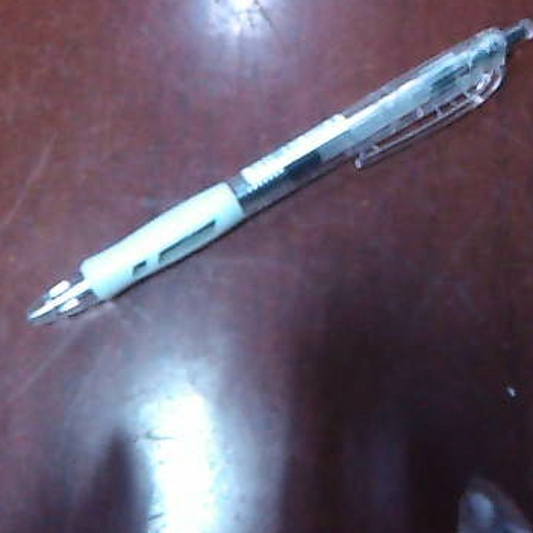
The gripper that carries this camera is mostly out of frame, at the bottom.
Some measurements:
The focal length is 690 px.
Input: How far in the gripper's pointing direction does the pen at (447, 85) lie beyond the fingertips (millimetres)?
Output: Still 106 millimetres.
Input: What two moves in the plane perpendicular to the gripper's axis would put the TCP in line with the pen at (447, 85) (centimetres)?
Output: It's 5.3 centimetres right and 2.9 centimetres up in the gripper's frame.
